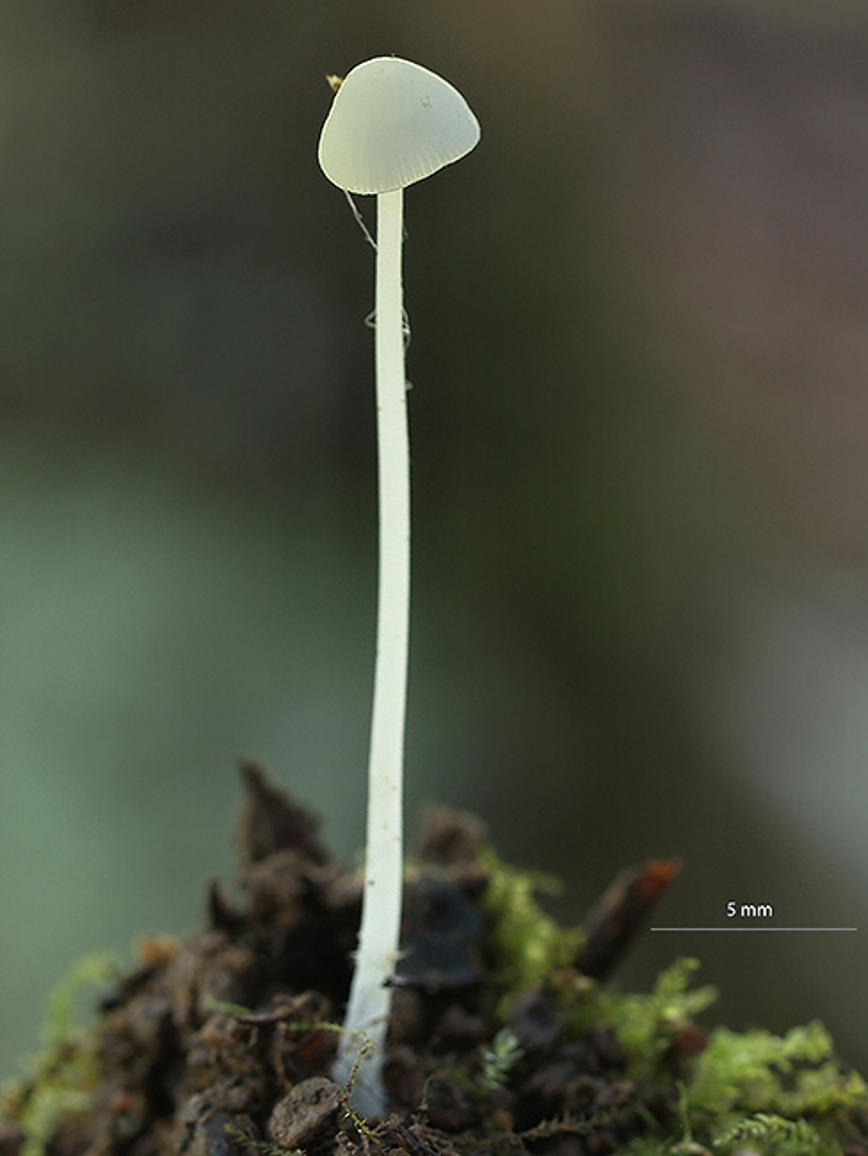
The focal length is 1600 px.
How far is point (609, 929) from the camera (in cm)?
4.7
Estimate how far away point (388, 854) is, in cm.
4.1
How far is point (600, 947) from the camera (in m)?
0.047
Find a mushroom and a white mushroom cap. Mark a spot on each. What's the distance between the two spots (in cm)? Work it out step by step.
Mushroom: pixel (383, 164), depth ≈ 3.8 cm
White mushroom cap: pixel (393, 127), depth ≈ 3.8 cm
Difference across the image ≈ 0.1 cm
Depth difference = 3.8 − 3.8 = 0.0 cm
Distance = √(difference across the image² + depth difference²) = √(0.1² + 0.0²) = 0.1 cm
